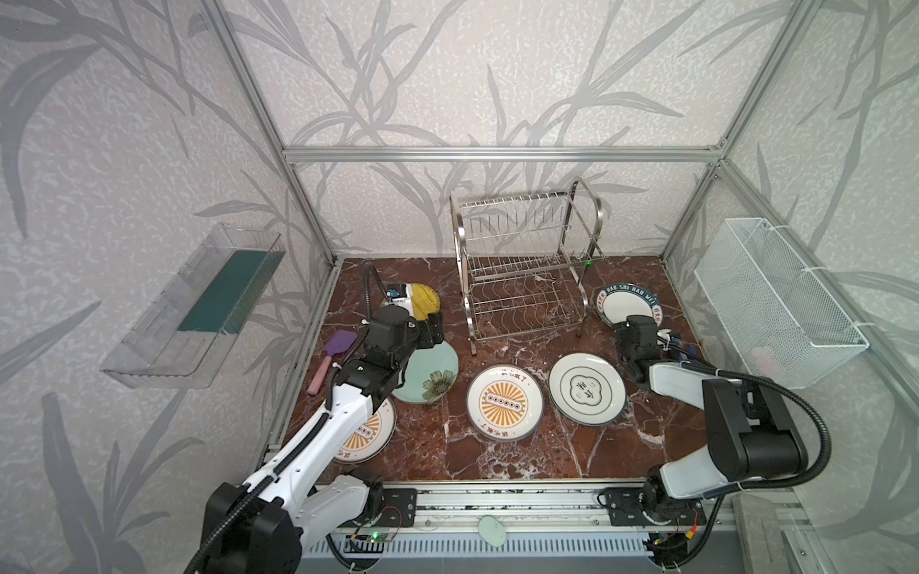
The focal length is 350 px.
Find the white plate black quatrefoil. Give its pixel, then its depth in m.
(588, 389), 0.928 m
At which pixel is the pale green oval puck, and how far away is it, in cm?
(488, 526), 71.4 cm
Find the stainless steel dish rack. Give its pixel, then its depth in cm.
(521, 270), 76.2 cm
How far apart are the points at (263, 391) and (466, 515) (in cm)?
60.3
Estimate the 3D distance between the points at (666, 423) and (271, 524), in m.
0.847
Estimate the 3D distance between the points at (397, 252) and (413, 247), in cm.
6.9
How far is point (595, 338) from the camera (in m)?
1.034
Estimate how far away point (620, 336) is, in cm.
87.8
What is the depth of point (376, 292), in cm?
114.2
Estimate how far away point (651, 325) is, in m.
0.741
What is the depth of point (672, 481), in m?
0.632
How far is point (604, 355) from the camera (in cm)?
99.4
